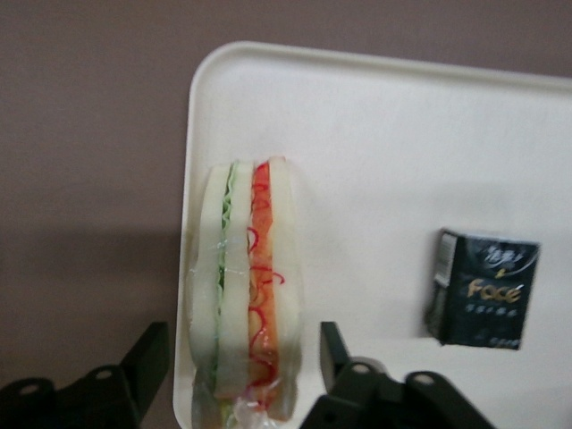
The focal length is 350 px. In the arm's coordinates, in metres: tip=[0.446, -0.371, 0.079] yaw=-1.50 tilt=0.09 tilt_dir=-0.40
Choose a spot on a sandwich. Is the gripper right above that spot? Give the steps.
Sandwich: pixel (246, 295)
Where the gripper would land: (262, 329)
Offset right in the picture ≈ -0.007 m
Offset up in the picture ≈ 0.019 m
Picture right, in the arm's axes = (cos(yaw), sin(yaw)) = (cos(-1.50), sin(-1.50)) = (0.071, -0.997)
Picture up, in the arm's axes = (-sin(yaw), cos(yaw)) = (0.997, 0.071)
Move = offset right · picture right + offset up · picture up = -0.007 · (0.071, -0.997) + 0.019 · (0.997, 0.071) = (0.018, 0.008) m
New position = tip + move = (0.446, -0.371) + (0.018, 0.008) = (0.464, -0.363) m
Length of the move = √(0.018² + 0.008²) = 0.01970 m
Lined up (within 0.02 m)? 0.01970 < 0.02, so yes
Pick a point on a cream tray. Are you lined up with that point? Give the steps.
Cream tray: pixel (375, 162)
Where the gripper would land: (262, 329)
Offset right in the picture ≈ 0.074 m
Offset up in the picture ≈ 0.083 m
Picture right, in the arm's axes = (cos(yaw), sin(yaw)) = (cos(-1.50), sin(-1.50)) = (0.071, -0.997)
Picture up, in the arm's axes = (-sin(yaw), cos(yaw)) = (0.997, 0.071)
Move = offset right · picture right + offset up · picture up = 0.074 · (0.071, -0.997) + 0.083 · (0.997, 0.071) = (0.088, -0.068) m
New position = tip + move = (0.446, -0.371) + (0.088, -0.068) = (0.534, -0.439) m
Length of the move = √(0.088² + (-0.068)²) = 0.111 m
Lined up (within 0.02 m)? 0.111 ≥ 0.02, so no
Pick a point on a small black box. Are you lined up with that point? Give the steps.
Small black box: pixel (486, 287)
Where the gripper would land: (262, 329)
Offset right in the picture ≈ 0.136 m
Offset up in the picture ≈ 0.004 m
Picture right, in the arm's axes = (cos(yaw), sin(yaw)) = (cos(-1.50), sin(-1.50)) = (0.071, -0.997)
Picture up, in the arm's axes = (-sin(yaw), cos(yaw)) = (0.997, 0.071)
Move = offset right · picture right + offset up · picture up = 0.136 · (0.071, -0.997) + 0.004 · (0.997, 0.071) = (0.014, -0.135) m
New position = tip + move = (0.446, -0.371) + (0.014, -0.135) = (0.460, -0.506) m
Length of the move = √(0.014² + (-0.135)²) = 0.136 m
Lined up (within 0.02 m)? 0.136 ≥ 0.02, so no
